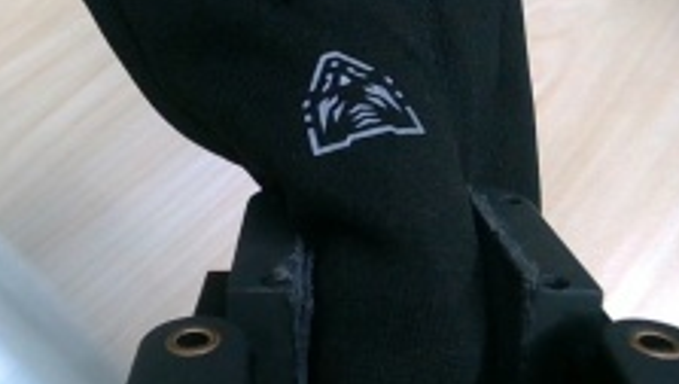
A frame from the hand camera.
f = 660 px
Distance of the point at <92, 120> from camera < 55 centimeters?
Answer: yes
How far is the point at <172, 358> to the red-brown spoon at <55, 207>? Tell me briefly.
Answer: I can't find the red-brown spoon in this picture.
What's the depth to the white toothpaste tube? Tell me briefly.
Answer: No white toothpaste tube in view, so I can't say.
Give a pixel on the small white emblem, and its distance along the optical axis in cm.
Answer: <360, 105>, 8.6 centimeters
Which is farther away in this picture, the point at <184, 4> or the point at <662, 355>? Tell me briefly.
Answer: The point at <184, 4> lies farther out.
